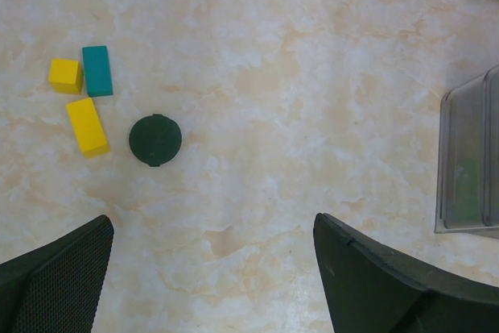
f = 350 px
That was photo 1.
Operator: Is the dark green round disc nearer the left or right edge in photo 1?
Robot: left
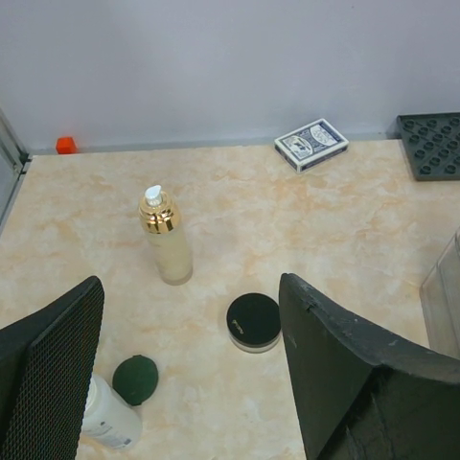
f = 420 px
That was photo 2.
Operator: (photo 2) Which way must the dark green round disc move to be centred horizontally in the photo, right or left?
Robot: right
